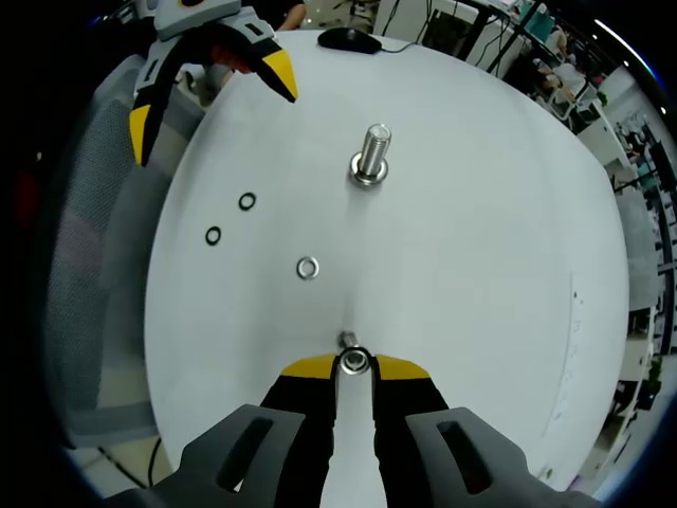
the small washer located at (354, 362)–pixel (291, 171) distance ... 178 mm
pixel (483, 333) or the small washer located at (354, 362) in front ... the small washer located at (354, 362)
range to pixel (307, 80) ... 235 mm
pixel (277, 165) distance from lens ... 206 mm
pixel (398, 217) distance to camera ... 205 mm
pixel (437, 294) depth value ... 195 mm
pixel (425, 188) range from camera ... 214 mm
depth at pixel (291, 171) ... 206 mm
